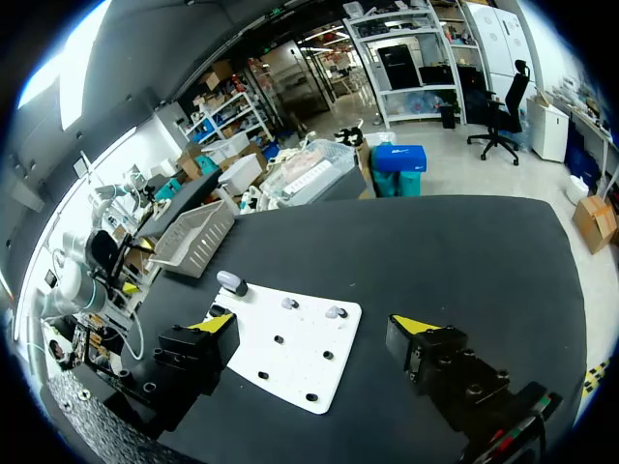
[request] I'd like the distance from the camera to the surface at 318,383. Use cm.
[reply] Approx. 20.9 cm
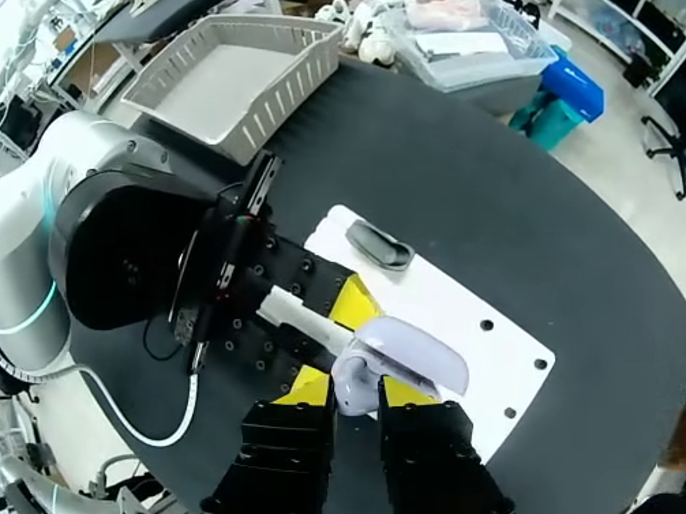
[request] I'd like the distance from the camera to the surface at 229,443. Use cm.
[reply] Approx. 26.9 cm
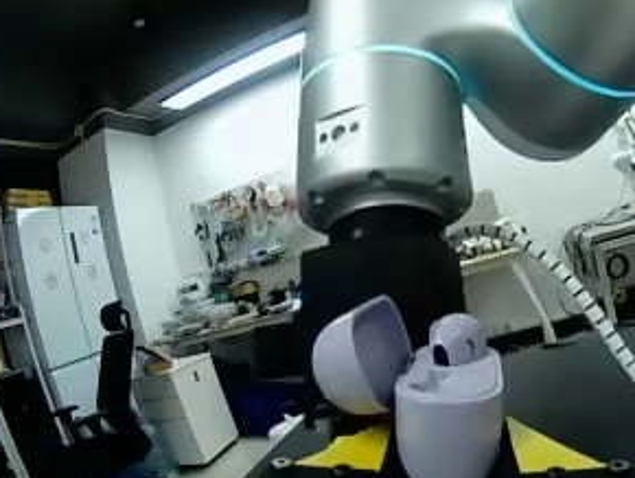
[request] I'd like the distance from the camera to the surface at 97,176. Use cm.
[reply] Approx. 357.3 cm
